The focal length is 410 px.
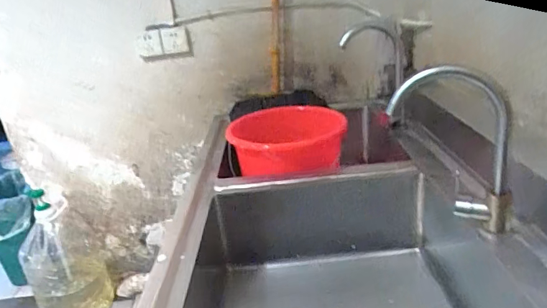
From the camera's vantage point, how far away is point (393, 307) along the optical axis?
40.54 inches

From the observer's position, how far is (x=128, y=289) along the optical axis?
1.912m

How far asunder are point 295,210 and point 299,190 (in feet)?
0.172

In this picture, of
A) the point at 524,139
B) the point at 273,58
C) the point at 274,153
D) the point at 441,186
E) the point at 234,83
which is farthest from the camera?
the point at 234,83

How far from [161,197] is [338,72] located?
0.909 m

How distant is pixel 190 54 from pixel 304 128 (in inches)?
20.02

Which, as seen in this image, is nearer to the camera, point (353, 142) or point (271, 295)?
point (271, 295)

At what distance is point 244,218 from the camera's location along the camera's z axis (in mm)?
1030

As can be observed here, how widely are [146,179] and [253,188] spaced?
2.934 ft

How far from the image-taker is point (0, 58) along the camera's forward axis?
57.14 inches

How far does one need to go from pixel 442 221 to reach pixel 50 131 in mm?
1402

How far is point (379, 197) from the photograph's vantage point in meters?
1.010

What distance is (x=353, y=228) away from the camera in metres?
1.037

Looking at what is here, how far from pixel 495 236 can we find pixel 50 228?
1.572 m

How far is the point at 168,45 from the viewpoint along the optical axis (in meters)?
1.507

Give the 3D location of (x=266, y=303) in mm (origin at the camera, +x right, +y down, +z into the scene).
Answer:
(-18, 380, 1048)

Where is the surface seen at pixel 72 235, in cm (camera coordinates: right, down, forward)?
(-88.0, 35.8, 181.2)

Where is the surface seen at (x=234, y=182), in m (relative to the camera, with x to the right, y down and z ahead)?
(-0.098, 0.072, 1.030)

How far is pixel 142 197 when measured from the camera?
5.827 ft

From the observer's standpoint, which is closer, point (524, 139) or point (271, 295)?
point (524, 139)

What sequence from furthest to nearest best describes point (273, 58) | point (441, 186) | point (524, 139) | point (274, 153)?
1. point (273, 58)
2. point (274, 153)
3. point (441, 186)
4. point (524, 139)

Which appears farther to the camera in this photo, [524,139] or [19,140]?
[19,140]

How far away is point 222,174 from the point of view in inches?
44.20
